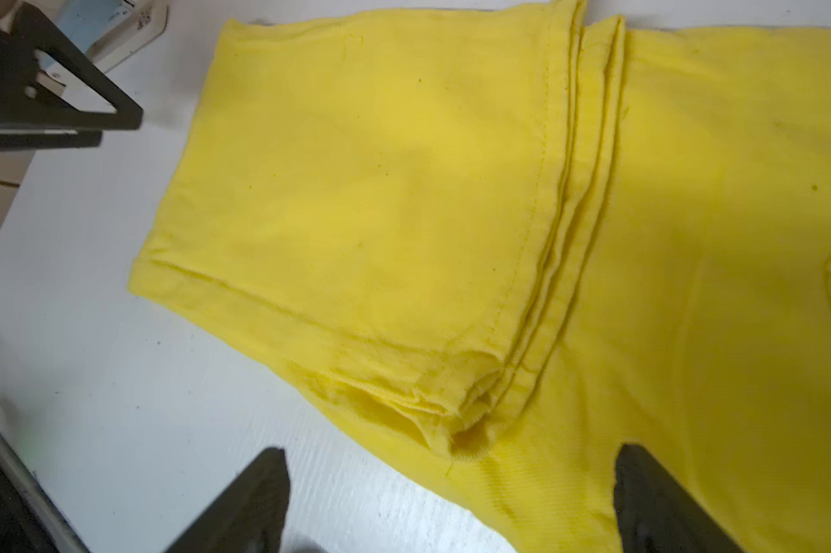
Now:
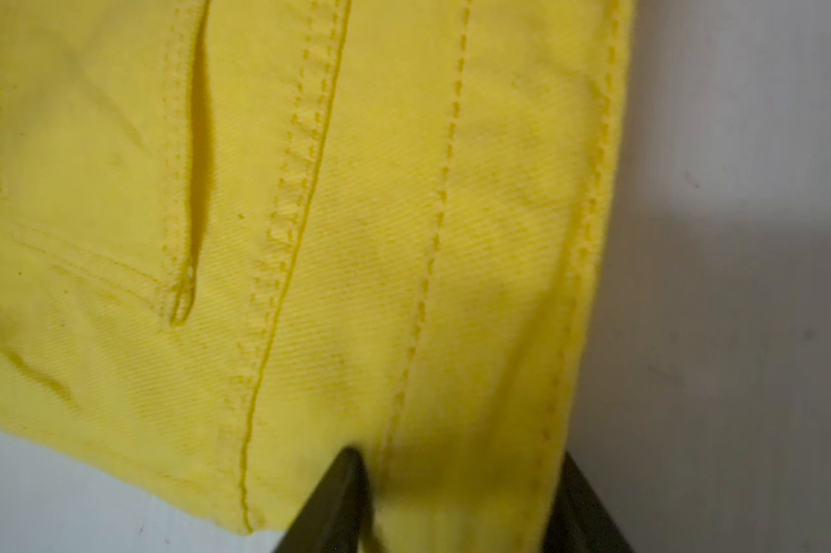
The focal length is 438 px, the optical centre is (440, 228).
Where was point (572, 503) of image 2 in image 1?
on the gripper
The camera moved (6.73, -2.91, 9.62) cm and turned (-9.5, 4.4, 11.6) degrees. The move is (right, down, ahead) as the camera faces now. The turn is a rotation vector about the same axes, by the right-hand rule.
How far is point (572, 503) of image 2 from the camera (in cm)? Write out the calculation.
Match in image 1: it moves with the camera, so can't triangulate
Depth ≈ 7.9 cm
